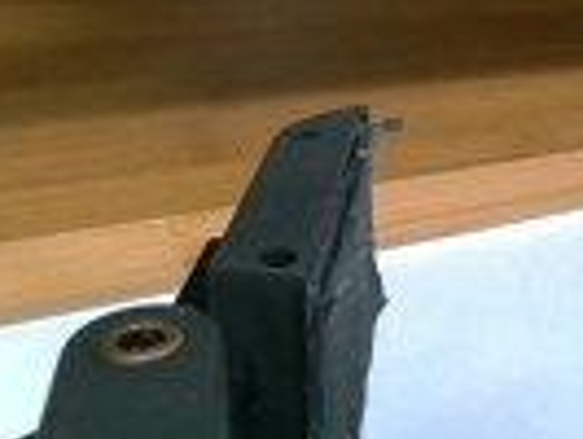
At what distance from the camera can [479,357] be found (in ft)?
0.916

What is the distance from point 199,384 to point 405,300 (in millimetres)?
224

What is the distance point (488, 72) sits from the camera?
361 millimetres

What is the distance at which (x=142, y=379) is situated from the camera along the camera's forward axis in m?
0.069

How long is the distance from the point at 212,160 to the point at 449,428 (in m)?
0.110

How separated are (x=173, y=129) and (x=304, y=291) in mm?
240

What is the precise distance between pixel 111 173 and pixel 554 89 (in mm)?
174

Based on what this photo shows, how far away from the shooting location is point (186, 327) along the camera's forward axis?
7.5 centimetres

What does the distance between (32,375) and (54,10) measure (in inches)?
5.44

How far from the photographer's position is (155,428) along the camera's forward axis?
0.064 metres

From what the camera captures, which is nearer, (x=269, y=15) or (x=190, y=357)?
(x=190, y=357)

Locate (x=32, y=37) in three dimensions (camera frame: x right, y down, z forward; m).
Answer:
(-0.083, -0.060, 0.326)

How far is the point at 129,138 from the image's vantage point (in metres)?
0.304

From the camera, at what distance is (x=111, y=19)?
0.340 m

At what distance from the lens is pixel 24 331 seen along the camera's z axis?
261mm

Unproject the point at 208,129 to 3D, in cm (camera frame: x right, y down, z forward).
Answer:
(-2.5, -2.9, 31.3)

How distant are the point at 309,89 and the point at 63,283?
11.4 cm

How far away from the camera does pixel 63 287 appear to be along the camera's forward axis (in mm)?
262

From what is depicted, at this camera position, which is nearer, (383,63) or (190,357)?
(190,357)

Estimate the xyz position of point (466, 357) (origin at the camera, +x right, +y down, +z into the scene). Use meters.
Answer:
(0.052, 0.040, 0.278)
